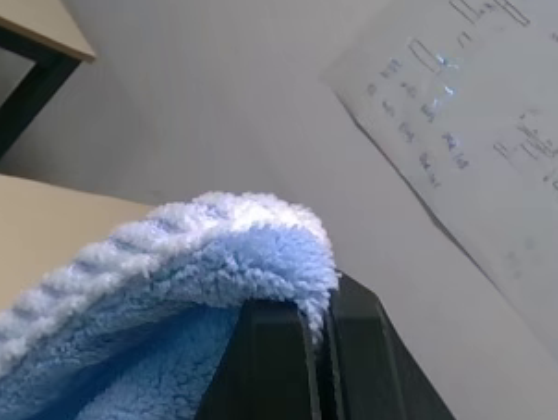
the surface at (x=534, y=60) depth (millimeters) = 1258
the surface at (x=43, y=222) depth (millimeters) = 875
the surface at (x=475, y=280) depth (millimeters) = 1256
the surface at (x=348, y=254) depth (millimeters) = 1377
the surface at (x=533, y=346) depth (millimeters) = 1197
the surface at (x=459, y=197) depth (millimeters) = 1287
